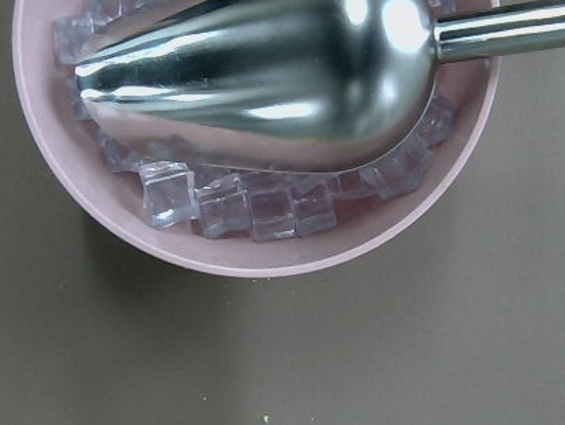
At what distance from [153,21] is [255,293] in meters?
0.155

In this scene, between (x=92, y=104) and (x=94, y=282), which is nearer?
(x=92, y=104)

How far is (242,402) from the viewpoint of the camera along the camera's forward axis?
34.6 centimetres

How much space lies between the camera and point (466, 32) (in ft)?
0.792

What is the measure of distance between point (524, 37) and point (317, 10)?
0.080 meters

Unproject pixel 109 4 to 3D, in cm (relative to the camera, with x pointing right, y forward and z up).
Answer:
(-8.0, 29.3, 9.6)

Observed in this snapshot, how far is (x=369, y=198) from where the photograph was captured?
0.295 m

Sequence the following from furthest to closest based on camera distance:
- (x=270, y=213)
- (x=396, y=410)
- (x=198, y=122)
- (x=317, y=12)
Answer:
(x=396, y=410)
(x=270, y=213)
(x=198, y=122)
(x=317, y=12)

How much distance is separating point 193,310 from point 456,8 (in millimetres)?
205

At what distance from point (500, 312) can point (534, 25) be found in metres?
0.168

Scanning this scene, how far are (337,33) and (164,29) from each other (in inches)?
2.86

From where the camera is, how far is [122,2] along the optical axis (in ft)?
0.964

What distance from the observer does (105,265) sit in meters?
0.352

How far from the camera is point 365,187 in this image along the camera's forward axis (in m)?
0.293

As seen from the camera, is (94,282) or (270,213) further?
(94,282)

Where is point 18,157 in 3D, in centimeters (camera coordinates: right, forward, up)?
(-14.8, 35.7, 3.1)

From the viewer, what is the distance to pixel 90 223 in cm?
35.4

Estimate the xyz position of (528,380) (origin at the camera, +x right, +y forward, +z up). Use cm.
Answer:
(13.5, 34.2, -9.2)

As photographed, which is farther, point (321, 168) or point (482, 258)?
point (482, 258)

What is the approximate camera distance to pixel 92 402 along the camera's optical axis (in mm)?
347

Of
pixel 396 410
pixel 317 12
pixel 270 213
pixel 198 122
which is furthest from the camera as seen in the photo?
pixel 396 410

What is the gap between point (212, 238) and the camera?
300 millimetres

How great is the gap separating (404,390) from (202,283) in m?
0.125
